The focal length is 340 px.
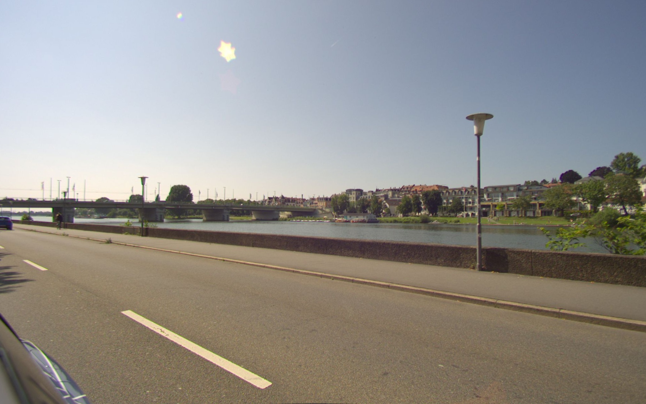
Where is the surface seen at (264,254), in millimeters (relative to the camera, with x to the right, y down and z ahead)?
(-2033, 1976, 12699)

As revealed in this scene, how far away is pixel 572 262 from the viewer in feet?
24.4

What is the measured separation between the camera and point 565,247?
27.6 feet

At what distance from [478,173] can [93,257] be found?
12906mm

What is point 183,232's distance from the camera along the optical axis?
19038 millimetres

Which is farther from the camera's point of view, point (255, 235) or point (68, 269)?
point (255, 235)

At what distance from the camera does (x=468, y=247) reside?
29.4 ft

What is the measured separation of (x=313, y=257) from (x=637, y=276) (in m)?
8.31

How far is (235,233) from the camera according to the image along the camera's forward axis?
16358mm

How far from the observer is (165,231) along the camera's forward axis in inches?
809

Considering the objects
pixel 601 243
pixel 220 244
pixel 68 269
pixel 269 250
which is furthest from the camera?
pixel 220 244

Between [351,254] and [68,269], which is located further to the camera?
[351,254]

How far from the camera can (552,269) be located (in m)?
7.69

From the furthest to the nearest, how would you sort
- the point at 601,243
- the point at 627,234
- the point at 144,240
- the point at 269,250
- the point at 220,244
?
the point at 144,240 > the point at 220,244 > the point at 269,250 > the point at 601,243 > the point at 627,234

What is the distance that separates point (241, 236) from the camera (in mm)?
15473

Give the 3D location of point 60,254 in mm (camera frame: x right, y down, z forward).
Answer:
(-10029, 2030, 13044)

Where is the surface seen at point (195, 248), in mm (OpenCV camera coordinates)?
(-5493, 2100, 15096)

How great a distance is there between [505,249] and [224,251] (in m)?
10.2

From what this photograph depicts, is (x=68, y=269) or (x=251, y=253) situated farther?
(x=251, y=253)

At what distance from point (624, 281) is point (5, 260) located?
17.1m

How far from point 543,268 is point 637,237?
2.00 m

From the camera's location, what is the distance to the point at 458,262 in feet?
29.6

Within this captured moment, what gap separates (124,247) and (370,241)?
1312cm
